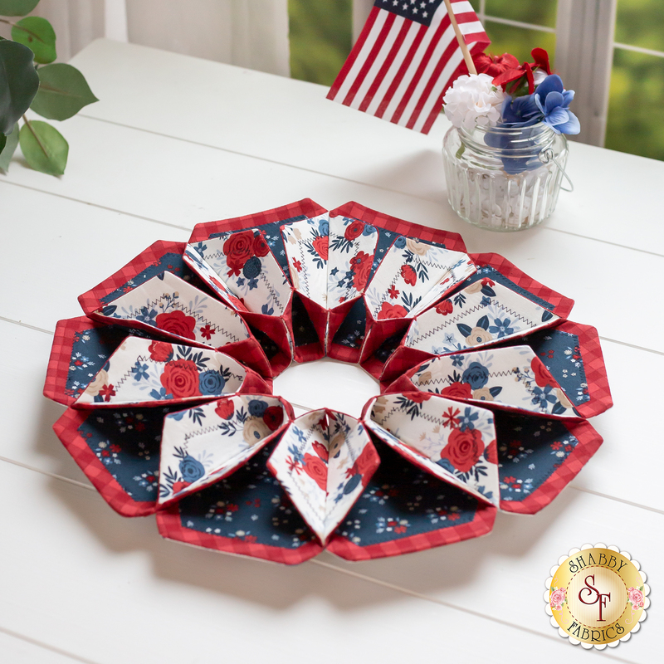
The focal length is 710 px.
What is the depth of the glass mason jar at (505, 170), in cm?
93.8
